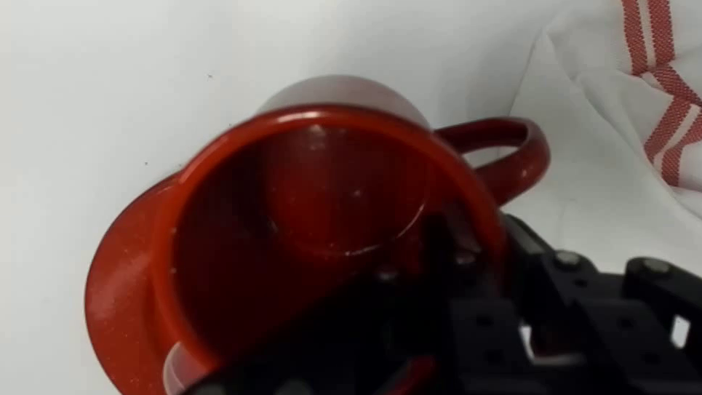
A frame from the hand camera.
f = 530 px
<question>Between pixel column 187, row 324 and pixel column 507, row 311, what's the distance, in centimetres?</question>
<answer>Around 10.4 cm.</answer>
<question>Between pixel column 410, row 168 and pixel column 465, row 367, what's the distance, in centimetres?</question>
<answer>Around 12.2 cm.</answer>
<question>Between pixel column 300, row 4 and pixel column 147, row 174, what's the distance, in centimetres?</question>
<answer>Around 15.3 cm.</answer>
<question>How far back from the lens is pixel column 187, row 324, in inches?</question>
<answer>Roughly 6.5 in from the viewpoint.</answer>
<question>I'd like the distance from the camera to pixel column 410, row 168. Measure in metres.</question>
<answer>0.203 m from the camera.</answer>
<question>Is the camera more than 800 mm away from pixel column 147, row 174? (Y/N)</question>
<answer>N.</answer>
